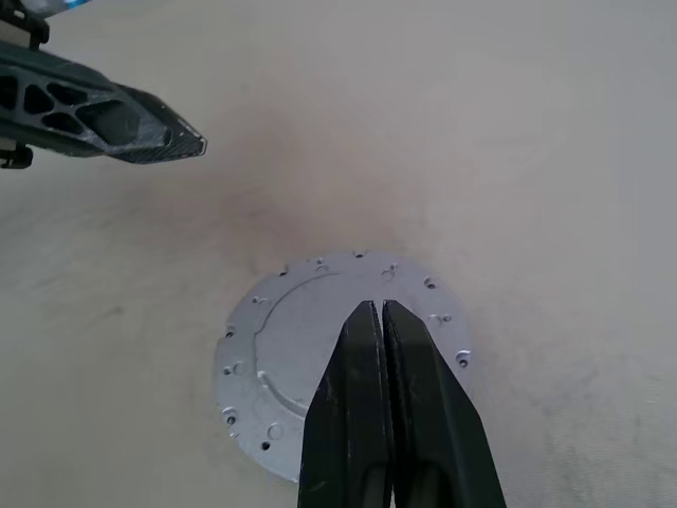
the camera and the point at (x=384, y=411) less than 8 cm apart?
Yes

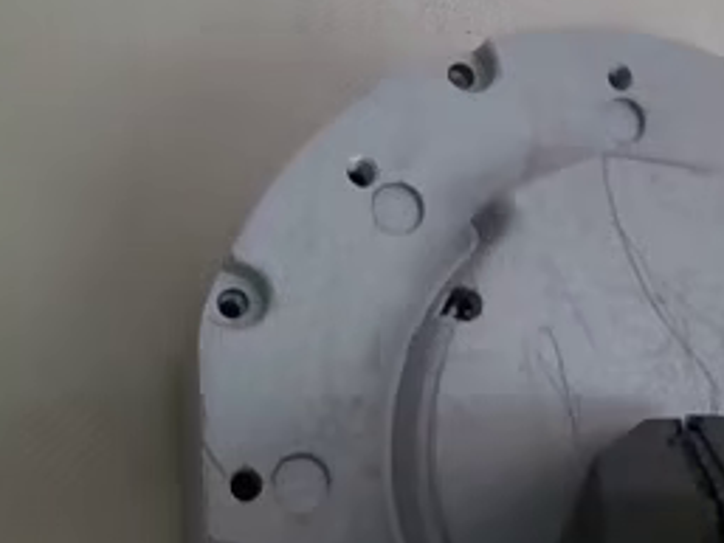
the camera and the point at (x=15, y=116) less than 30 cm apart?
Yes

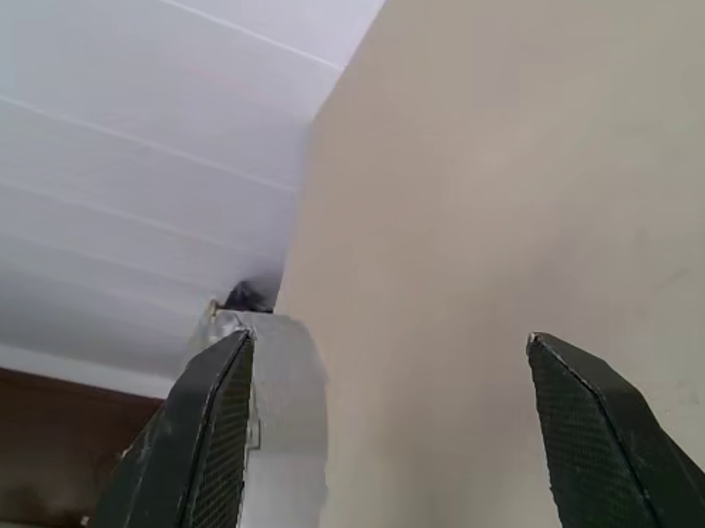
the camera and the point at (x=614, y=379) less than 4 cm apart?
No

